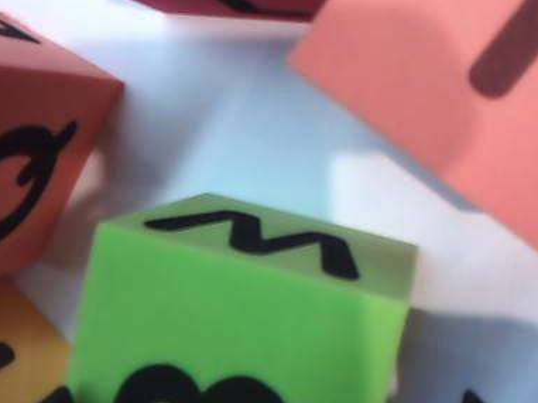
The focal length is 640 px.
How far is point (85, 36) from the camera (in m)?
0.15
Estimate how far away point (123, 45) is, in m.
0.15
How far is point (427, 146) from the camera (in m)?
0.09
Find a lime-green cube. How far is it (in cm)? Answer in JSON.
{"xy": [239, 324], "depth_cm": 9.8}
